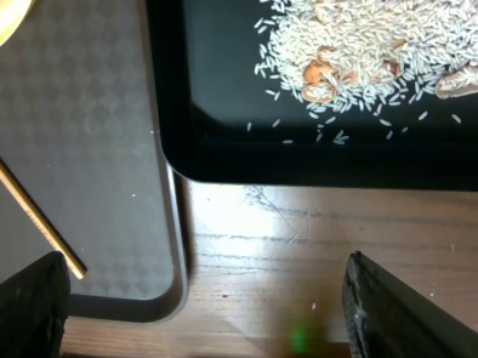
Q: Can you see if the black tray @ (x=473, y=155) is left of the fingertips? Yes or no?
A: No.
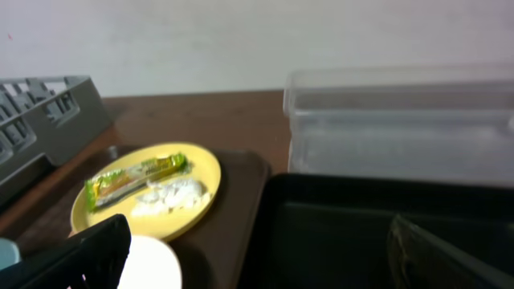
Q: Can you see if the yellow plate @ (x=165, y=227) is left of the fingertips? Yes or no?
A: Yes.
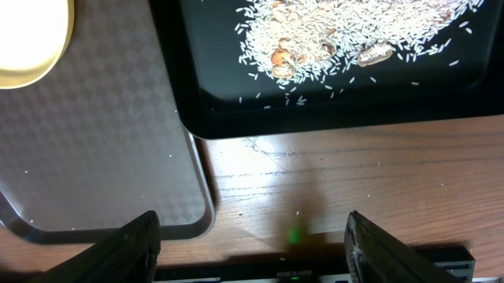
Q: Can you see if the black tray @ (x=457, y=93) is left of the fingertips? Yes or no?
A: No.
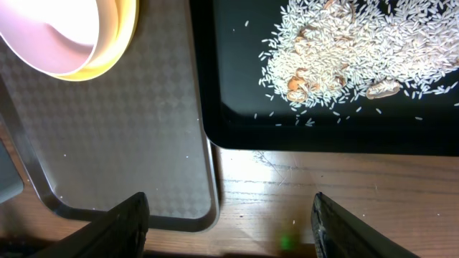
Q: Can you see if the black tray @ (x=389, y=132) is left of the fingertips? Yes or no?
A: No.
